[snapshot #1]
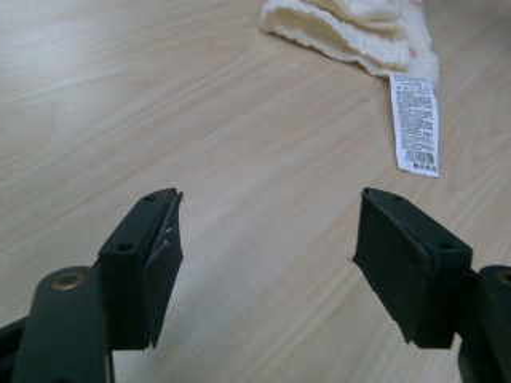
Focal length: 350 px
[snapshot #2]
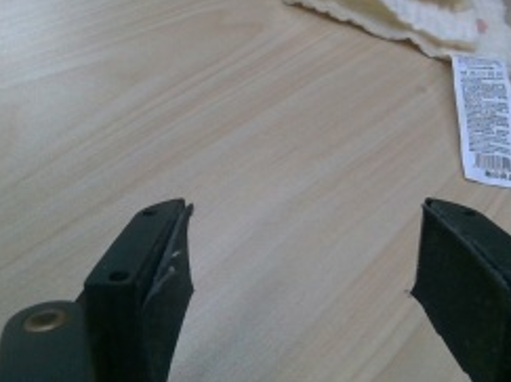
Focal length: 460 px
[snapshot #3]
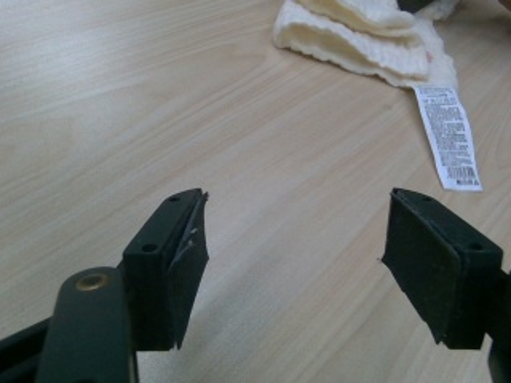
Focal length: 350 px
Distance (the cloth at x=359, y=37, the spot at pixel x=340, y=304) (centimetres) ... 20.1
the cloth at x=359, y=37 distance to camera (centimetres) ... 25.7
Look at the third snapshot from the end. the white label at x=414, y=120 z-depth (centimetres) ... 23.1
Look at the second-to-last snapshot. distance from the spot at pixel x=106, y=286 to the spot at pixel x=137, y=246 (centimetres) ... 1.2
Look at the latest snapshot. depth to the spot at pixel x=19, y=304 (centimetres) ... 12.9
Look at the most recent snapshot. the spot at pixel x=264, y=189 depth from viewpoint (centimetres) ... 17.8
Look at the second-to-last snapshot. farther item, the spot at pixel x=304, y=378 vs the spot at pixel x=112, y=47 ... spot at pixel x=112, y=47
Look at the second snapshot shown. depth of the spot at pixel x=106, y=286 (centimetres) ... 6.8
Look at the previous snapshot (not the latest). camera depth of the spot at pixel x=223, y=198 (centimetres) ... 17.9
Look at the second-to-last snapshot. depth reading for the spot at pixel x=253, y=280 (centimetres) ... 16.0
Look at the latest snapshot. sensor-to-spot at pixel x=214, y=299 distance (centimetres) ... 14.3
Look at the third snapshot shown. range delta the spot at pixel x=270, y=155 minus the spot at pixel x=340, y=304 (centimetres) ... 4.1
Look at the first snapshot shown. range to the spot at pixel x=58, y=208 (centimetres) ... 14.7
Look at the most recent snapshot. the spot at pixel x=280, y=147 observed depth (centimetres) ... 19.6
